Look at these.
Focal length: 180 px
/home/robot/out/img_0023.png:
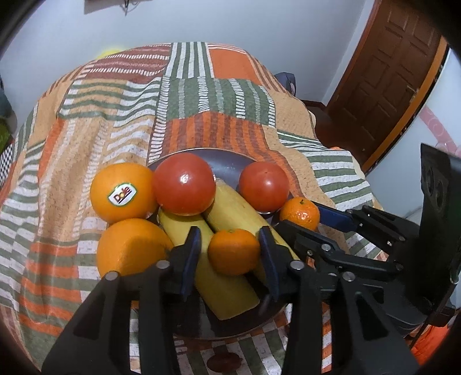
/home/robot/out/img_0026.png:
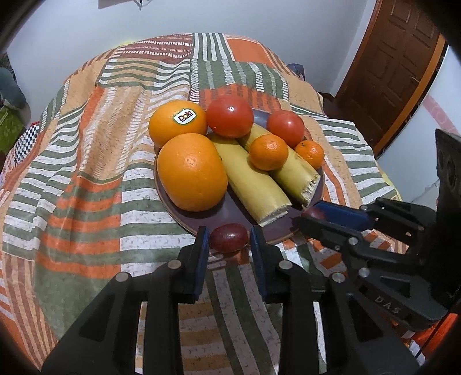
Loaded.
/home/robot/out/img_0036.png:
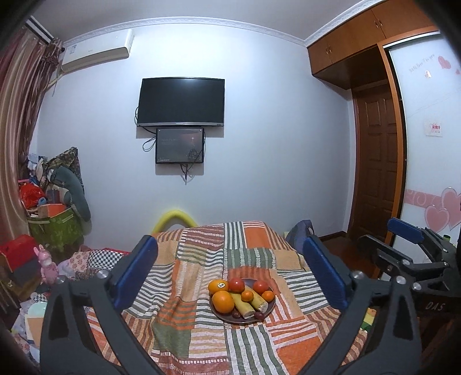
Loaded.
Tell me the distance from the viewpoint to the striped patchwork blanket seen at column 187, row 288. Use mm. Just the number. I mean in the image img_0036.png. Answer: 490
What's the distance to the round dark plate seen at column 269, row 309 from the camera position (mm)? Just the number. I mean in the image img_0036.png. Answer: 390
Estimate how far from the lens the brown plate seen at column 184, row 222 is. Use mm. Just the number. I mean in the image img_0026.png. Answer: 150
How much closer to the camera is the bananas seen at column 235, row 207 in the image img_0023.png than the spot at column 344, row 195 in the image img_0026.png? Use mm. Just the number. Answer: 54
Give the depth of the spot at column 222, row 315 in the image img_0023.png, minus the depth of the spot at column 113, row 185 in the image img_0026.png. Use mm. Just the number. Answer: -65
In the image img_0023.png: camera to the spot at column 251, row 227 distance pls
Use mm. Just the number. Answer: 132
